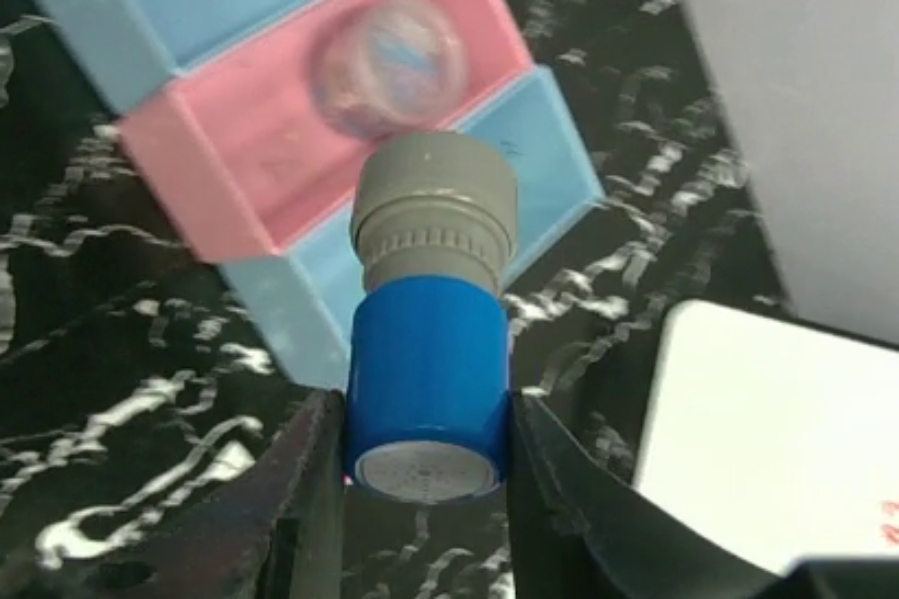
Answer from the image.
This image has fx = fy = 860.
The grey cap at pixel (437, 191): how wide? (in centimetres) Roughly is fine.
3 cm

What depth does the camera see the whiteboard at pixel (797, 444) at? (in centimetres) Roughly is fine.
52 cm

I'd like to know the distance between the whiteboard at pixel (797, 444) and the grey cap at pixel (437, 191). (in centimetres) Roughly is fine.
44 cm

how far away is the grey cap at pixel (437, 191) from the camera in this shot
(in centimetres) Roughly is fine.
15 cm

